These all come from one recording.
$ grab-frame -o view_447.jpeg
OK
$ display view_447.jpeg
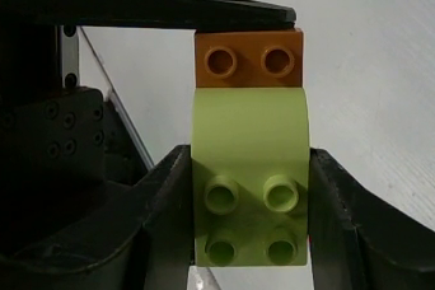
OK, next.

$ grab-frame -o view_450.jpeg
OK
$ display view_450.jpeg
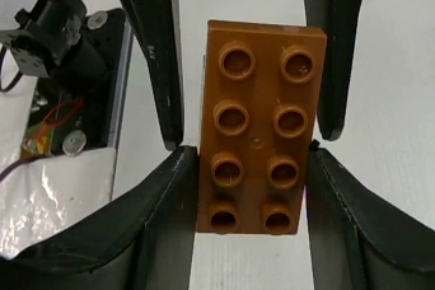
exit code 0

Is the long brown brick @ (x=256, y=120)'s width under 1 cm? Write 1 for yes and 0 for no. 0
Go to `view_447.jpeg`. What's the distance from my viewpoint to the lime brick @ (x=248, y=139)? The lime brick @ (x=248, y=139) sits about 13.4 cm away.
